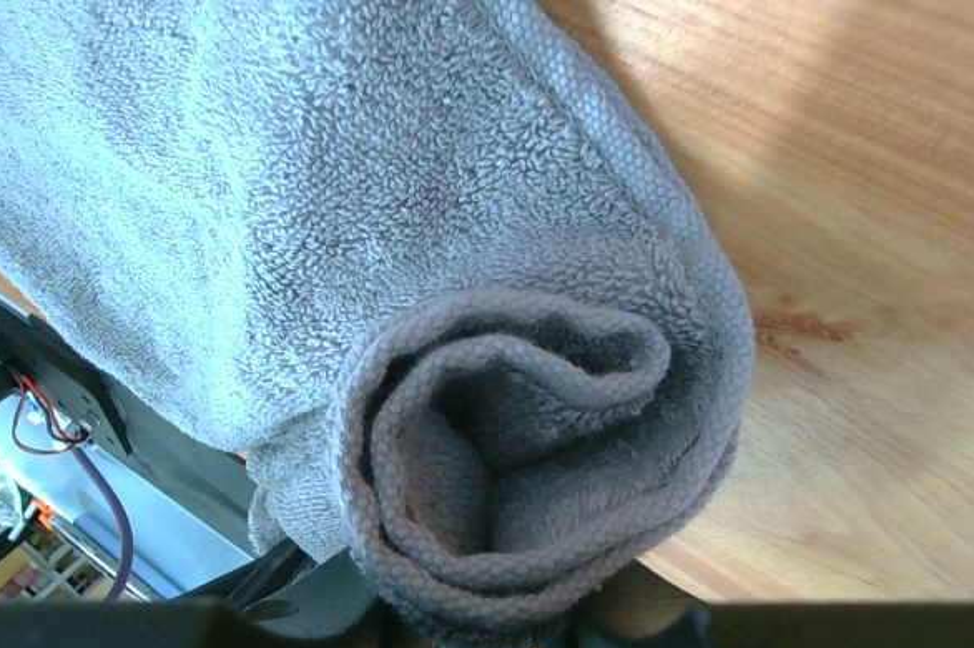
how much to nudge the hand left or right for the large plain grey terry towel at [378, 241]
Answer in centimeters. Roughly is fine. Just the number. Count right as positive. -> -2
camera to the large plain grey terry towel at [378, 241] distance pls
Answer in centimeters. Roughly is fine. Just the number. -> 12
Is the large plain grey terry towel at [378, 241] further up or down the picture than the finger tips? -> up
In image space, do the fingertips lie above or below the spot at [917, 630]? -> above
